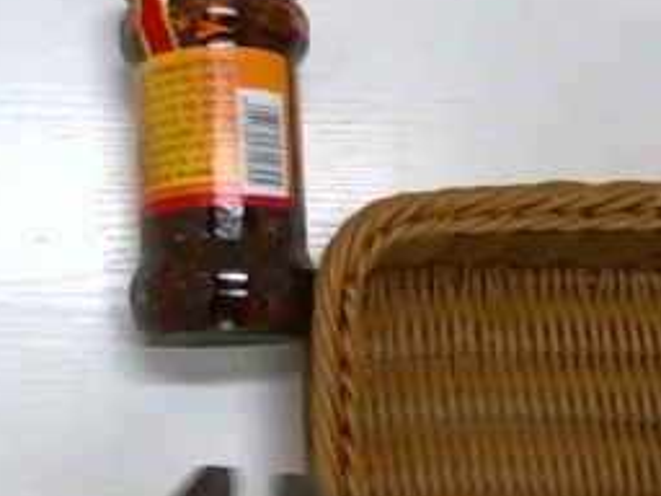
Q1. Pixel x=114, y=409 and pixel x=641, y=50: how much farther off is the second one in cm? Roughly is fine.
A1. 7 cm.

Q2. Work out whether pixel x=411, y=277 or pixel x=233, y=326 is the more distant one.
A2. Pixel x=411, y=277.

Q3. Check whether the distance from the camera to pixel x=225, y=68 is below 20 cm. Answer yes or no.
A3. No.

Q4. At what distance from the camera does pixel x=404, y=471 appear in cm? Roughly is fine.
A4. 39 cm.

